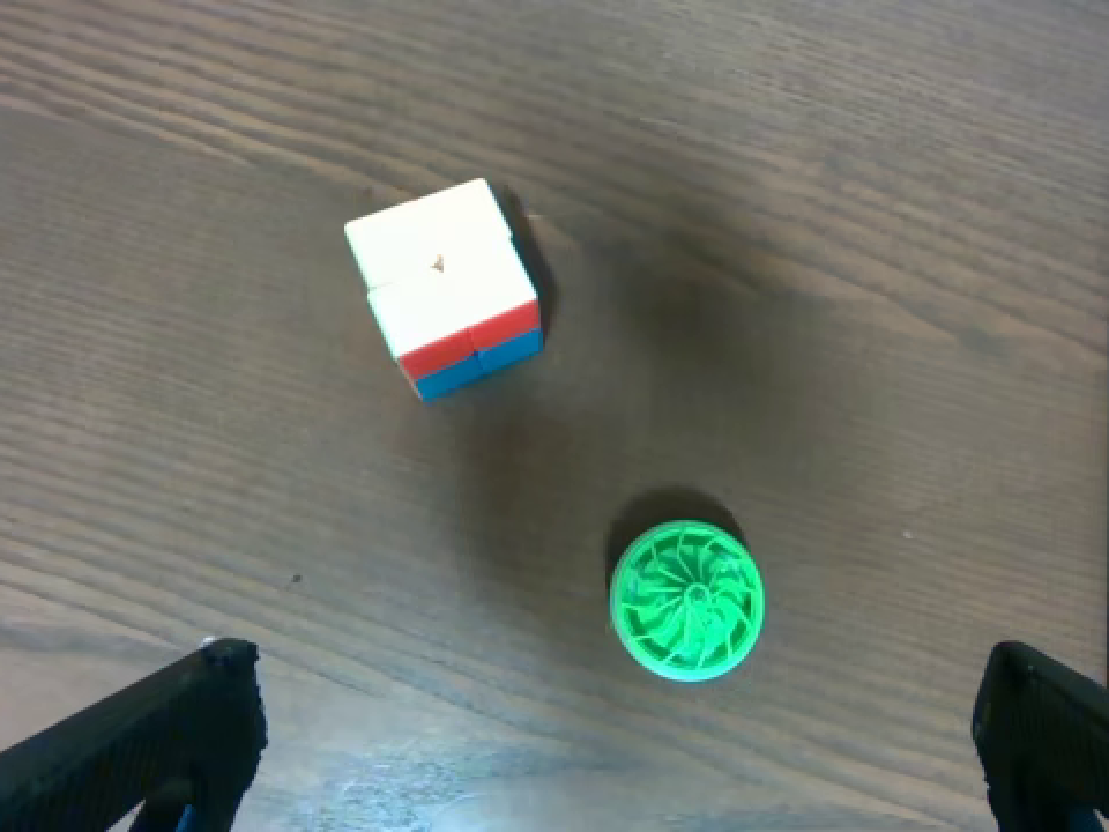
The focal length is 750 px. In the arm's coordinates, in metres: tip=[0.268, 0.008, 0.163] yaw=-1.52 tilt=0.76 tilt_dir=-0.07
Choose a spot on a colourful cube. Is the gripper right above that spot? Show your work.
Colourful cube: at (451, 292)
Spot straight below the gripper: (548, 658)
Gap right in the picture ~ -0.036 m
Gap up in the picture ~ 0.111 m
Picture right, in the arm's axes = (cos(yaw), sin(yaw)) = (cos(-1.52), sin(-1.52)) = (0.051, -0.999)
Picture up, in the arm's axes = (-sin(yaw), cos(yaw)) = (0.999, 0.051)
Move = gap right * picture right + gap up * picture up = -0.036 * (0.051, -0.999) + 0.111 * (0.999, 0.051) = (0.109, 0.042) m
Goal = tip + move = (0.268, 0.008) + (0.109, 0.042) = (0.377, 0.050) m
Length of the move = sqrt(0.109**2 + 0.042**2) = 0.117 m
Lined up (within 0.02 m)? 0.117 >= 0.02, so no
